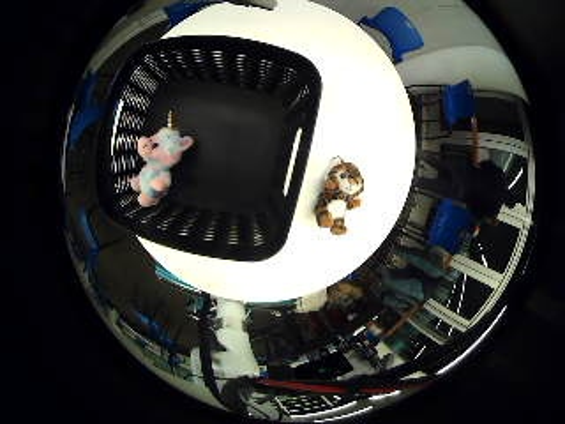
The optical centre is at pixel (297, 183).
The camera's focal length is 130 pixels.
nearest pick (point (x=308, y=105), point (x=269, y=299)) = point (x=308, y=105)
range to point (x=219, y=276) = 270 mm
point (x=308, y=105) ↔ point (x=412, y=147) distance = 558 mm
